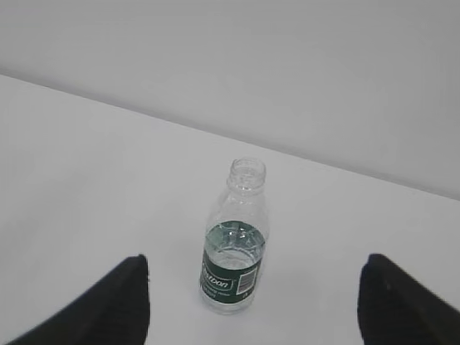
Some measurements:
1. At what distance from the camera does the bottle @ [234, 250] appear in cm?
About 36.0 cm from the camera.
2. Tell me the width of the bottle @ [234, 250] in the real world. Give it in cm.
Around 5.6 cm across.
